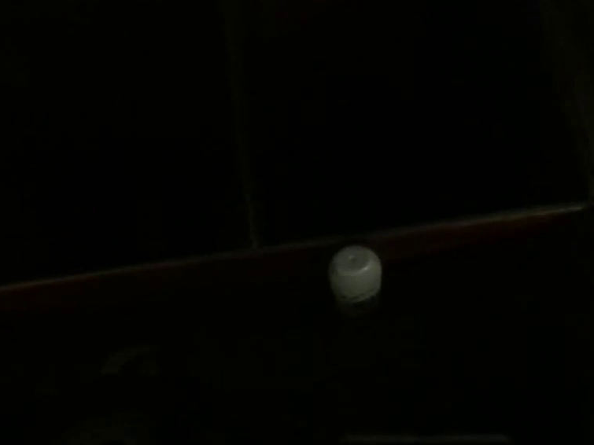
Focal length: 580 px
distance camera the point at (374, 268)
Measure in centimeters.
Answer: Approx. 20.4 centimeters
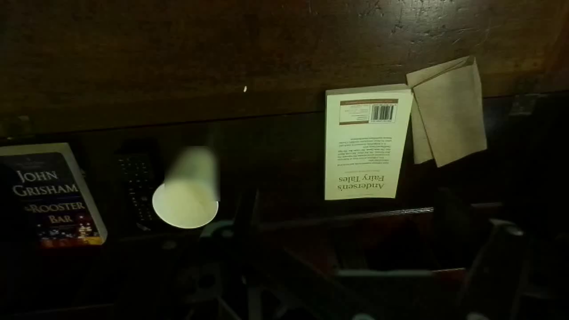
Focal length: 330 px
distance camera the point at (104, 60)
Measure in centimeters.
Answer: Approx. 45.5 centimeters
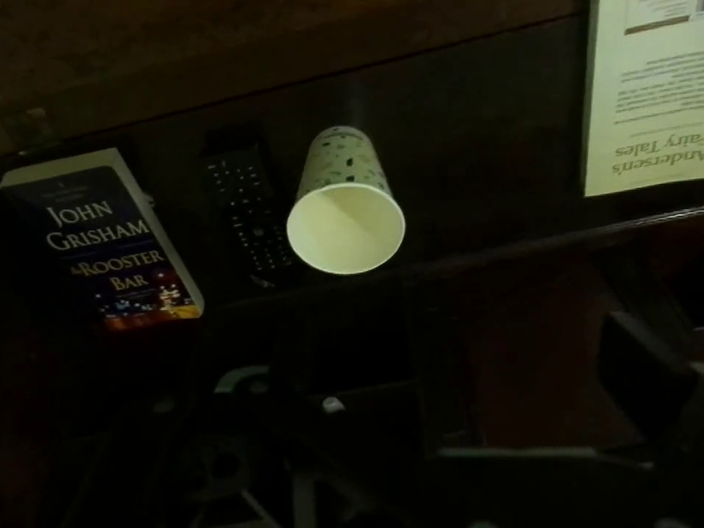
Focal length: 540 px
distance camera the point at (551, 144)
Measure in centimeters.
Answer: Approx. 49.1 centimeters
